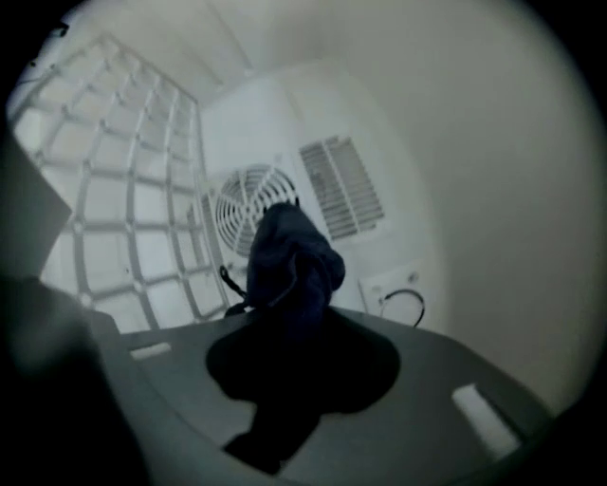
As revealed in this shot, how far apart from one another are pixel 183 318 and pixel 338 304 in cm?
19.4

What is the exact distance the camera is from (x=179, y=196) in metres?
0.132

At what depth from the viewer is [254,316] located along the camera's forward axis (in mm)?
76

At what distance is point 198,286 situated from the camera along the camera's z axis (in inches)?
4.99

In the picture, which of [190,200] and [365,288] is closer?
[365,288]

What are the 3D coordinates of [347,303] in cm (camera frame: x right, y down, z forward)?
(3.0, 4.8, 9.5)

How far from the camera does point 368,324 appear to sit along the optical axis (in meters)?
0.061

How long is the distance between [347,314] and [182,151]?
9.61 inches

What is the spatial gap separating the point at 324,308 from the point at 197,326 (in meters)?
0.074

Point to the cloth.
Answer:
(290,261)

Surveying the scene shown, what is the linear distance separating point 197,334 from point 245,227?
76 mm

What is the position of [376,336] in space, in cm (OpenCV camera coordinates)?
(3.0, 4.3, 5.1)

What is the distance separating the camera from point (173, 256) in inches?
5.34

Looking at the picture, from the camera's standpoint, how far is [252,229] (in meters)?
0.101

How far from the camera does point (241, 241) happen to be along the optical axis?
0.345 ft

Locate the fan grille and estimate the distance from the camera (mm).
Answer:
(242, 218), 103 mm

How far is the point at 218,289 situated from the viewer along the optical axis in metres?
0.121
